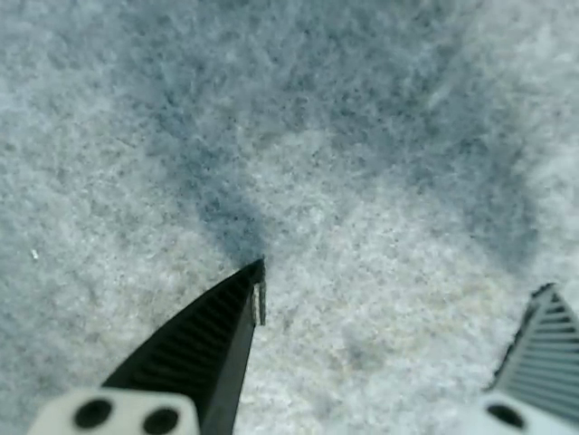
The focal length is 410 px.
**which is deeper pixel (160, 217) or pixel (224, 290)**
Pixel (160, 217).

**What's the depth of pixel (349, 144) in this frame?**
135mm.

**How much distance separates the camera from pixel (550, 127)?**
130mm.

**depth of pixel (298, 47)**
129mm.

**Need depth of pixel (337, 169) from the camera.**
137mm.

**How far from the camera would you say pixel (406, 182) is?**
137mm.

